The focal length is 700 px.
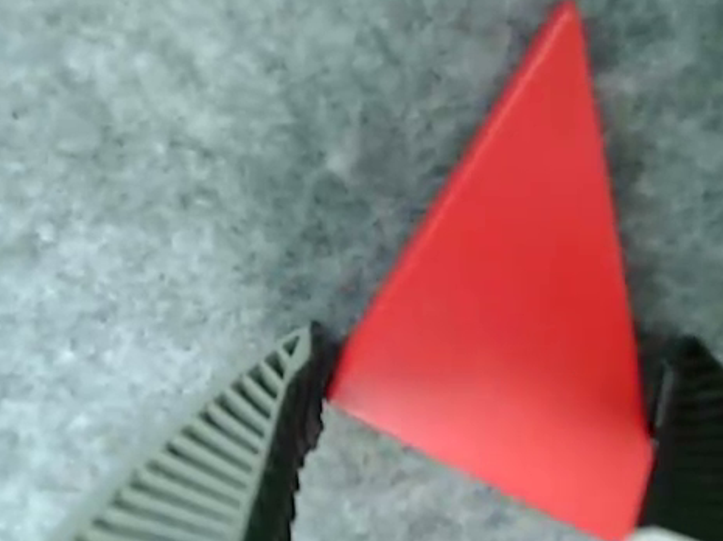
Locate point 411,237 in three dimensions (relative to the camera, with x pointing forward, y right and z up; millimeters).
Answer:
(110, 8, 5)

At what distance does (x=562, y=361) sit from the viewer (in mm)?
107

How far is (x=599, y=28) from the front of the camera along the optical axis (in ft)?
0.31

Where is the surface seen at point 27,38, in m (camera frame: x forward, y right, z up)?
(0.100, -0.046, 0.032)

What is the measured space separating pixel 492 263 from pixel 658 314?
0.03 metres

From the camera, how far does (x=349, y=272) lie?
0.11 meters

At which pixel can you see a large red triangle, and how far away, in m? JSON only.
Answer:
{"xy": [526, 310], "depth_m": 0.105}

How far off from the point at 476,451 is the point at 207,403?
4.4 cm

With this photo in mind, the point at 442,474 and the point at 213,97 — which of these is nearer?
the point at 213,97

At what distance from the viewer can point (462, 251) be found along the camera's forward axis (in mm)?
102

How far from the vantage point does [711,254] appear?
0.355ft

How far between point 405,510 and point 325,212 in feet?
0.20

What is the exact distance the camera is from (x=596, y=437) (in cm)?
11.2

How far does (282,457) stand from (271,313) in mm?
27

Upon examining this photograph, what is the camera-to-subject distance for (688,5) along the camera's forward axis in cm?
9.4

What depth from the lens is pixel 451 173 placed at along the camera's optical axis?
10.4cm

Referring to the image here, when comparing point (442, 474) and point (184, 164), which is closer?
point (184, 164)
